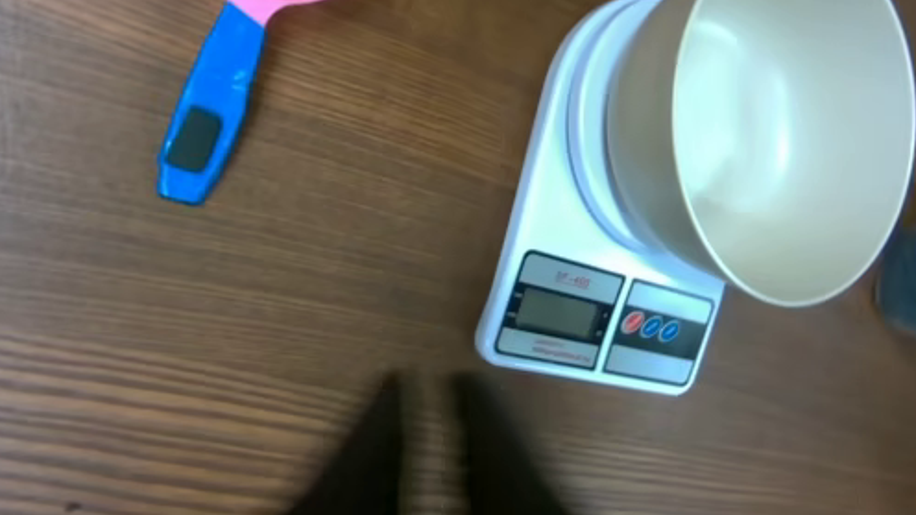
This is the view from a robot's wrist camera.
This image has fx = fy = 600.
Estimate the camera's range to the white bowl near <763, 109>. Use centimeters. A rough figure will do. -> 33 centimeters
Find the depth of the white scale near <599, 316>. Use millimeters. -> 325 millimeters
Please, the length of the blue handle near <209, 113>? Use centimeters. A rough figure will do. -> 8 centimeters
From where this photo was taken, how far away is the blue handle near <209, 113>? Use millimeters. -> 241 millimeters
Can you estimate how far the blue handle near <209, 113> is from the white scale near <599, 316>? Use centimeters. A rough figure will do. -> 22 centimeters
